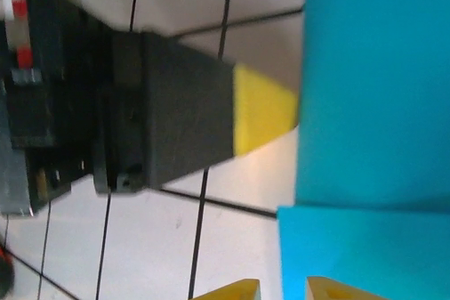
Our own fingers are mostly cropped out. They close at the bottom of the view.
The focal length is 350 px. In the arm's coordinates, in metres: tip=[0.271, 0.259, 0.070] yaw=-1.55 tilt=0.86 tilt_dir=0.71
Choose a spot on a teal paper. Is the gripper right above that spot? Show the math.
Teal paper: at (418, 260)
Where the gripper would land: (360, 273)
Offset right in the picture ≈ 0.020 m
Offset up in the picture ≈ 0.005 m
Picture right, in the arm's axes = (cos(yaw), sin(yaw)) = (cos(-1.55), sin(-1.55)) = (0.021, -1.000)
Picture up, in the arm's axes = (-sin(yaw), cos(yaw)) = (1.000, 0.021)
Move = offset right × picture right + offset up × picture up = 0.020 × (0.021, -1.000) + 0.005 × (1.000, 0.021) = (0.005, -0.020) m
New position = tip + move = (0.271, 0.259) + (0.005, -0.020) = (0.276, 0.239) m
Distance to move = √(0.005² + (-0.020)²) = 0.021 m
Lined up (within 0.02 m)? 0.021 ≥ 0.02, so no
